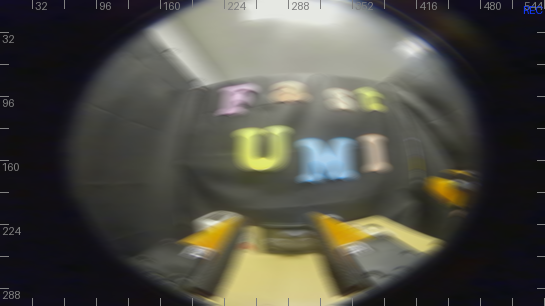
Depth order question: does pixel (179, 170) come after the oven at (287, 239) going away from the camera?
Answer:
yep
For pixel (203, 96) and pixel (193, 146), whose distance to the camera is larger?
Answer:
pixel (203, 96)
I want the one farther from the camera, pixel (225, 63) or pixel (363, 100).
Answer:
pixel (225, 63)
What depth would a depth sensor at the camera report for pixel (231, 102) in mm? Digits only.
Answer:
1075
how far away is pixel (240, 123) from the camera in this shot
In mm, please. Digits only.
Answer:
987
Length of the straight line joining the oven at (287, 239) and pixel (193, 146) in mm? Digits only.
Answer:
966
